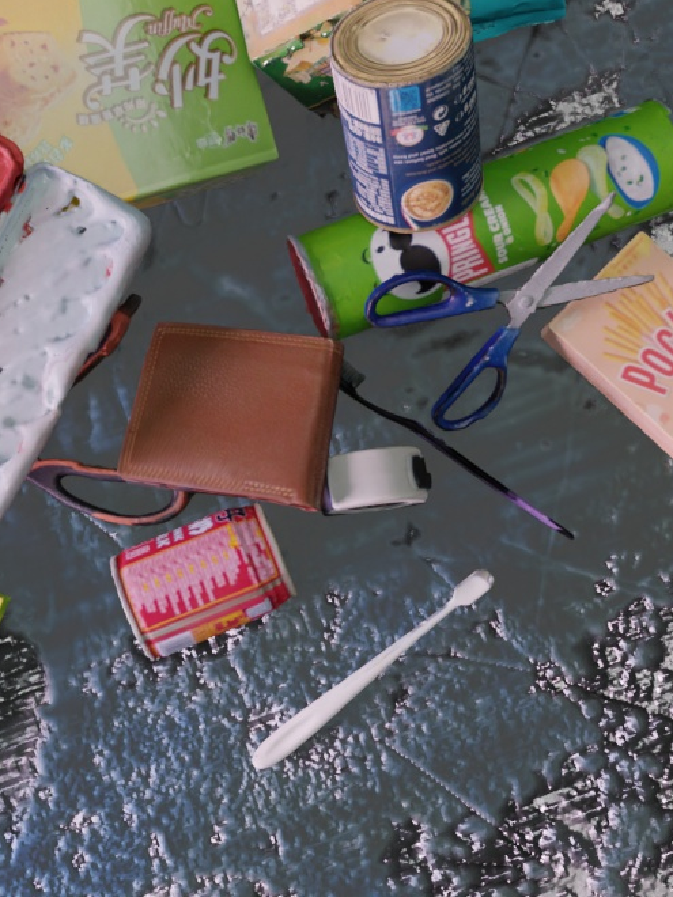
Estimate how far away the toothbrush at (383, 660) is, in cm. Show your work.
Edges: (254, 765), (491, 575)
Physical size across the line of sight ≈ 18.1 cm
Size in pixels = √((491 − 254)² + (765 − 575)²) = 304 px
Focal length ≈ 1250 px
Distance = focal length × physical size / size in pixels = 1250 × 18.1 / 304 = 74.4 cm
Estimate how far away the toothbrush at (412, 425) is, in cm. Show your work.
Edges: (341, 367), (568, 539)
Physical size across the line of sight ≈ 17.3 cm
Size in pixels = √((568 − 341)² + (539 − 367)²) = 285 px
Distance = focal length × physical size / size in pixels = 1250 × 17.3 / 285 = 75.9 cm
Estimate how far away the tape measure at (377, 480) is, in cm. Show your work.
Edges: (325, 488), (430, 475)
Physical size across the line of sight ≈ 6.2 cm
Size in pixels = √((430 − 325)² + (488 − 475)²) = 106 px
Distance = focal length × physical size / size in pixels = 1250 × 6.2 / 106 = 73.1 cm
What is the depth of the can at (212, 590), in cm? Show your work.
Edges: (123, 612), (278, 548)
Physical size across the line of sight ≈ 9.7 cm
Size in pixels = √((278 − 123)² + (612 − 548)²) = 168 px
Distance = focal length × physical size / size in pixels = 1250 × 9.7 / 168 = 72.2 cm
